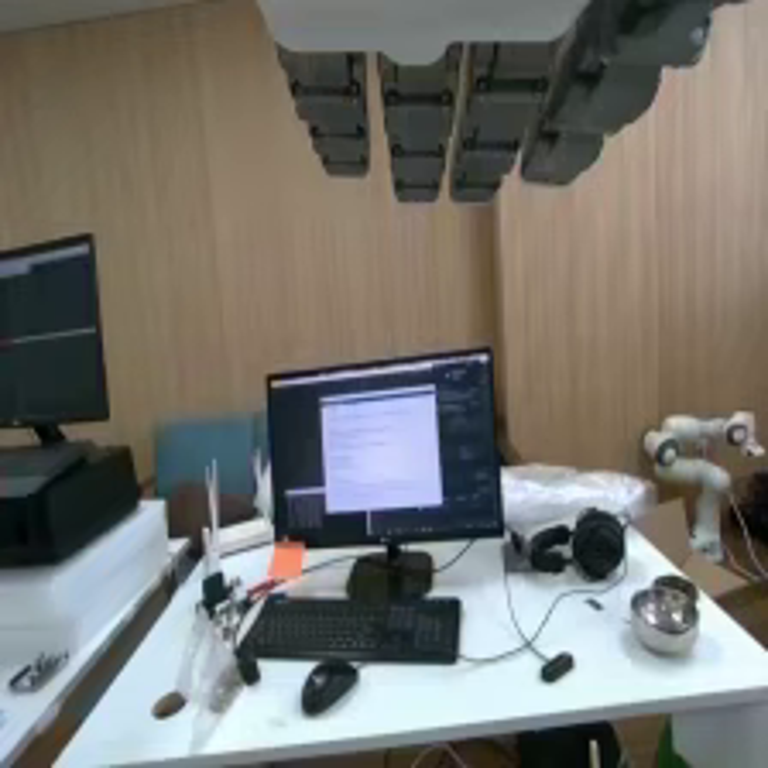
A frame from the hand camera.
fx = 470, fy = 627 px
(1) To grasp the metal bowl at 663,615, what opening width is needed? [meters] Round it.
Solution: Around 0.10 m across.
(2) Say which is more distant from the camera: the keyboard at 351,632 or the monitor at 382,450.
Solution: The monitor is the farther one.
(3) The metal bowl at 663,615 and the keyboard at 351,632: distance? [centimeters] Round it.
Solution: Best guess: 58 cm.
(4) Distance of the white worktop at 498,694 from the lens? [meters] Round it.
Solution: It's about 0.78 m away.
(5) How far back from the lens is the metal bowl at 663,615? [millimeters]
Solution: Roughly 839 mm from the viewpoint.
